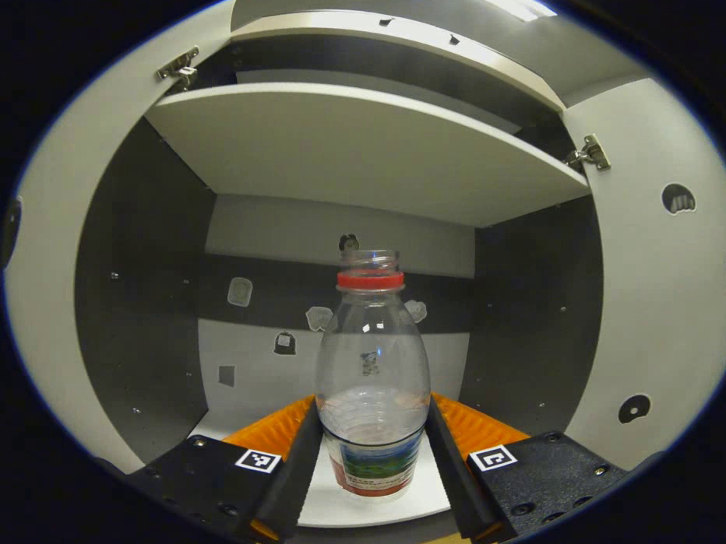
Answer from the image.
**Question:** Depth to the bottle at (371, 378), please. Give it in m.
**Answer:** 0.093 meters

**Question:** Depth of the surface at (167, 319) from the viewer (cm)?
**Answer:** 23.1 centimeters

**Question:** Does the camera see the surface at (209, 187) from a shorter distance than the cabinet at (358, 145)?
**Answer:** Nope

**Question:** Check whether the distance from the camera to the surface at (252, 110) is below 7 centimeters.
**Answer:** Nope

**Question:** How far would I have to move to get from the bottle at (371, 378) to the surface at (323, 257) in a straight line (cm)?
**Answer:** 29.3 centimeters

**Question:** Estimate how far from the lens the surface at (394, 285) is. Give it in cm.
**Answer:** 10.4 centimeters

